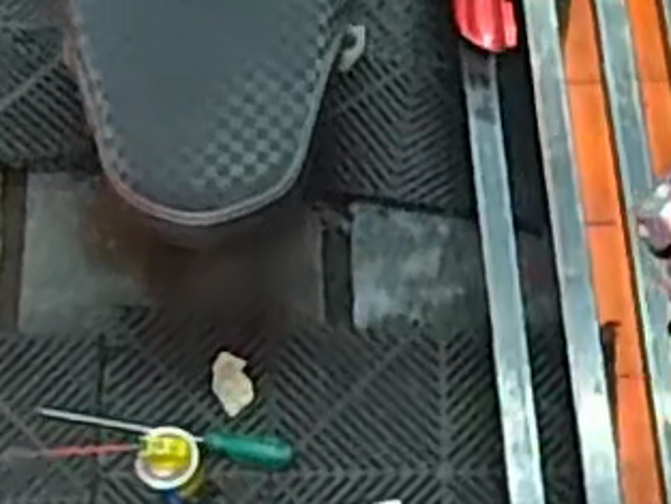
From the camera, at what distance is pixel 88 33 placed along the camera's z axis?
133.8 centimetres

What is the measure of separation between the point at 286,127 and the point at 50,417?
0.49 meters

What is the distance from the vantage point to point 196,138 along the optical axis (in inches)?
51.21

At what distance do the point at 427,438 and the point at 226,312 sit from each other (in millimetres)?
305

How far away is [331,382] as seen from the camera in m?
1.59

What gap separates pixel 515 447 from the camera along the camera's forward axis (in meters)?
1.39

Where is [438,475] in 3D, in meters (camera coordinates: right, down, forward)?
(0.121, 0.263, 1.526)

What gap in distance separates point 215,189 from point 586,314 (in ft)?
1.43

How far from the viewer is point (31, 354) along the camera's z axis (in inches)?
62.47

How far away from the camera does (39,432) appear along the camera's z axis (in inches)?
61.38

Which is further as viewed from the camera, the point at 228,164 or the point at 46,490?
the point at 46,490

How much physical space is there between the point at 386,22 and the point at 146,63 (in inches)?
19.86

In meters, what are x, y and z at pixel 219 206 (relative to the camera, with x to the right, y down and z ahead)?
(-0.112, -0.043, 1.289)

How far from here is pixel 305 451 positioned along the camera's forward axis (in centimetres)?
154.3

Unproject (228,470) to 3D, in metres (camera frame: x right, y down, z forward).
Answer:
(-0.126, 0.257, 1.530)

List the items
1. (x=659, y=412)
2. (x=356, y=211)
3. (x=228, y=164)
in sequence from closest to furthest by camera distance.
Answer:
(x=228, y=164) < (x=659, y=412) < (x=356, y=211)

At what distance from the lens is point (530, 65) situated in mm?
1512

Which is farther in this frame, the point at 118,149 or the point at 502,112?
the point at 502,112

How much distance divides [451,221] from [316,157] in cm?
19.1

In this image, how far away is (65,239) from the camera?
65.71 inches

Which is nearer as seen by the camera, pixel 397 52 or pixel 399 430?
pixel 399 430

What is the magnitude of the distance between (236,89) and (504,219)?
0.35 metres

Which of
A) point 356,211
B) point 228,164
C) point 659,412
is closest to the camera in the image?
point 228,164
